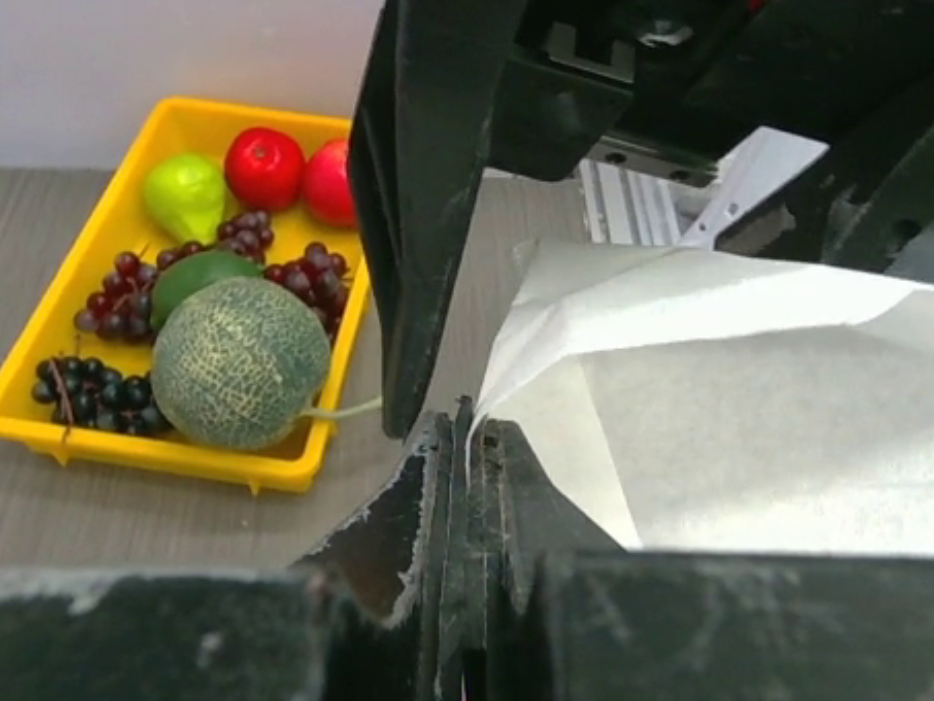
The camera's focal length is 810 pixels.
Question: Width of the melon @ [242, 355] please. Reply in plain English.
Answer: Maybe 4.2 in.

Question: please estimate depth for the melon @ [242, 355]
Reply in plain English.
Answer: That's 20.2 in.

